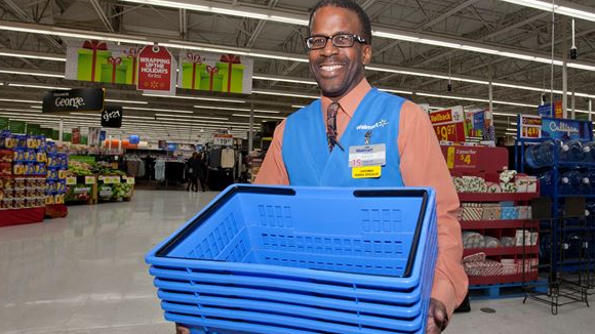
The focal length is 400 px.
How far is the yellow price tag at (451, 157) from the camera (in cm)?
427.3
